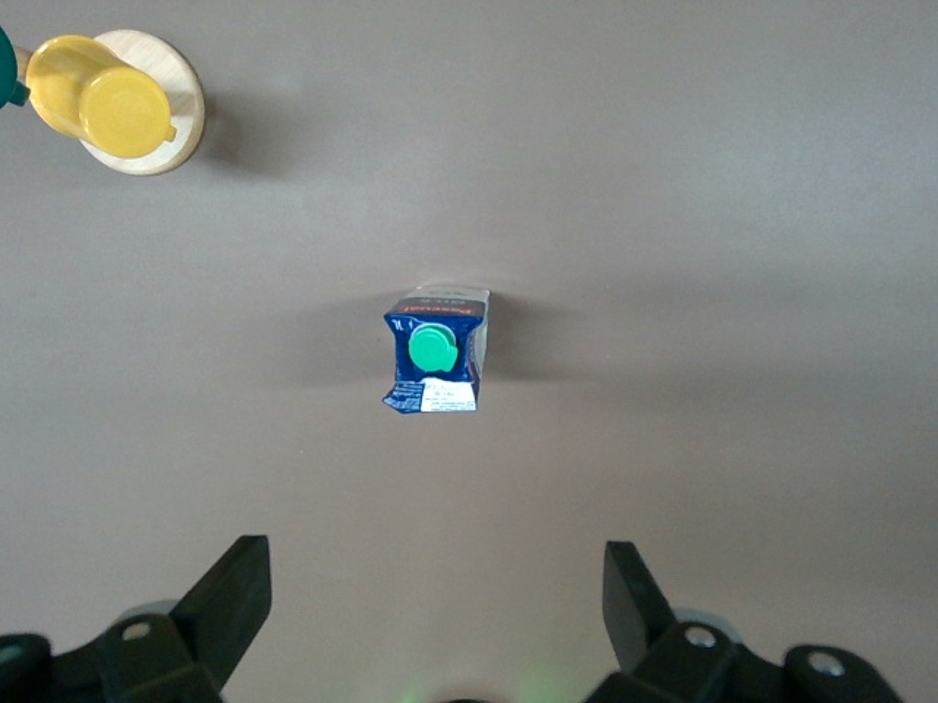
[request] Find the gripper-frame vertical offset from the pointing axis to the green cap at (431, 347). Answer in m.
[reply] 0.049 m up
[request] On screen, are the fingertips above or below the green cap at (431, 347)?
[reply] Below
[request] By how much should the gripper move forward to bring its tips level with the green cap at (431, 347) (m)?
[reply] 0.236 m
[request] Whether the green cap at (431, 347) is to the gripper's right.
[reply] No
